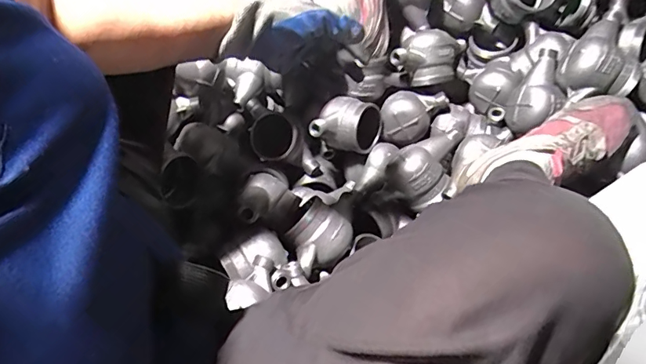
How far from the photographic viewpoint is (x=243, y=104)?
0.78 m

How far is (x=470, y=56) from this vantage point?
0.78m

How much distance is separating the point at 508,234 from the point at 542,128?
389mm

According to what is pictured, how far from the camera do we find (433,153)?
673mm

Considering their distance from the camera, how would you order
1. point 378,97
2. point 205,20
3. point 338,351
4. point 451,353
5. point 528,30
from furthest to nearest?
point 378,97 → point 528,30 → point 205,20 → point 338,351 → point 451,353

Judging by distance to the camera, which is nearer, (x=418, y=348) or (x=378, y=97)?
(x=418, y=348)

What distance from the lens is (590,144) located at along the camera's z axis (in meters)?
0.56

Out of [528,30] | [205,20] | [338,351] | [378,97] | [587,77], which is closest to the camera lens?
[338,351]

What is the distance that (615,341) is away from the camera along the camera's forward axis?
369 millimetres

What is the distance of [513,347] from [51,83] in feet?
0.79

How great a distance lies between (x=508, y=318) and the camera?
223 millimetres

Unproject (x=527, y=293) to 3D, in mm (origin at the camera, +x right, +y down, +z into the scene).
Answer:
(98, 54, 225)

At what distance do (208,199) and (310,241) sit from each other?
159 millimetres

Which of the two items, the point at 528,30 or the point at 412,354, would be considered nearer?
the point at 412,354

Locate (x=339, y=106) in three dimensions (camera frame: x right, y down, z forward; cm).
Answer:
(2.6, -11.6, 72.2)

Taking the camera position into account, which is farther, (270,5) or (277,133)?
(277,133)

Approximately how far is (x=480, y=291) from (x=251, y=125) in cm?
59.2

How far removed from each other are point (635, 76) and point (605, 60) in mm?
41

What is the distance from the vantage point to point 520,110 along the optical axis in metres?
0.66

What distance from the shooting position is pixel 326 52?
53.9 centimetres

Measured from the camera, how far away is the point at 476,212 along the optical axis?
284 millimetres

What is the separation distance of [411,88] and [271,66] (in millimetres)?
320

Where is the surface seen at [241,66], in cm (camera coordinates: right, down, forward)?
(-13.8, -19.5, 79.1)
